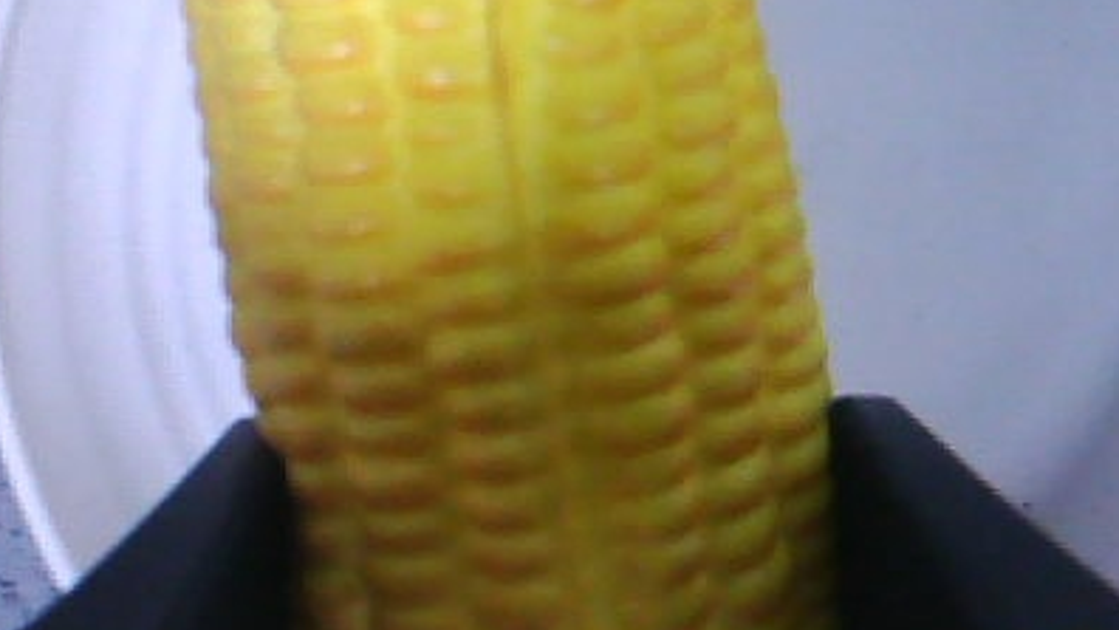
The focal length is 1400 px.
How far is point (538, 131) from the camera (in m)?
0.09
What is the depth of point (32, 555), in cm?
24.2
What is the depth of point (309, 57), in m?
0.09
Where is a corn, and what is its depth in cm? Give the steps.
Pixel: (501, 182)
Opposite edges: (227, 253), (788, 164)
Apparent size = sqrt((788 - 227)^2 + (253 - 164)^2) = 568 px
Physical size: about 4.1 cm
Depth = focal length * physical size / apparent size = 1400 * 4.1 / 568 = 10.1 cm
